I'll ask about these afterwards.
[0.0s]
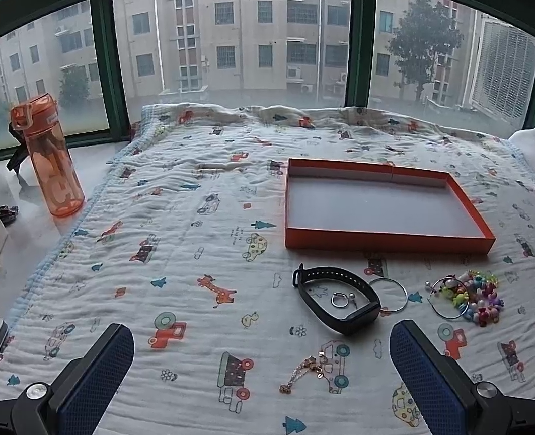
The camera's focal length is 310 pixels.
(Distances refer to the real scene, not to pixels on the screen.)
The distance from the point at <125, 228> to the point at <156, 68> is 47.0 centimeters.
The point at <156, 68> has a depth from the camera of 67.1 centimeters.
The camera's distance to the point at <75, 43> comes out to 59.5 centimeters.
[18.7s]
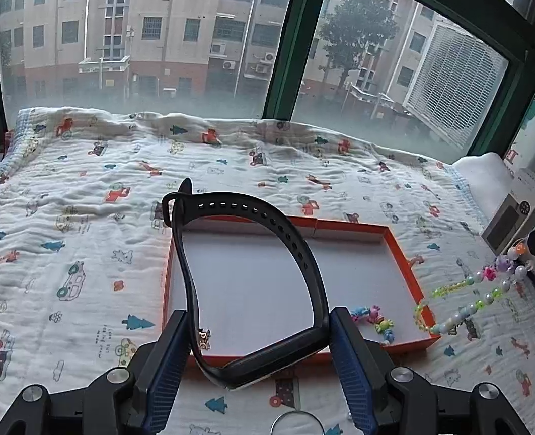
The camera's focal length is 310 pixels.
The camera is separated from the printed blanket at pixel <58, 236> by 32.8 centimeters.
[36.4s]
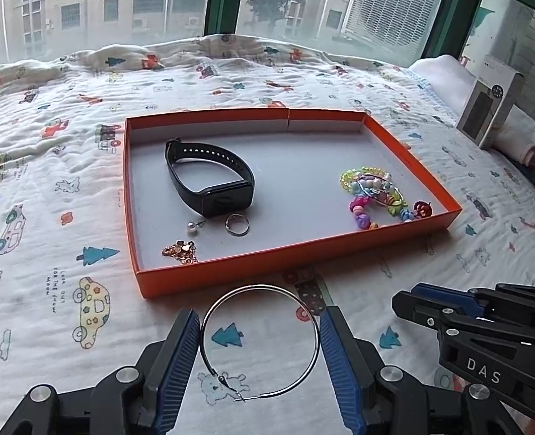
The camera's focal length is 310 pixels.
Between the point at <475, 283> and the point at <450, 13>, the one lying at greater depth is the point at <450, 13>.
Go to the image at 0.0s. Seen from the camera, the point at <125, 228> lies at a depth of 41.2 centimeters.
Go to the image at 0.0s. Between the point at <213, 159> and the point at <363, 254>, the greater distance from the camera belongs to the point at <213, 159>.
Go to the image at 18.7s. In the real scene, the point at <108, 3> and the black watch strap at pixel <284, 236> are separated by 53.6 centimeters, point to point.
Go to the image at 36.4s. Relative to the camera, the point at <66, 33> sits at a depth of 37.1 centimeters.
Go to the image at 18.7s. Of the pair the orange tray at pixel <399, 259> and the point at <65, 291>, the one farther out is the orange tray at pixel <399, 259>.
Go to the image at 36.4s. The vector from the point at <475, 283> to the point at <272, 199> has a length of 21.2 centimeters.
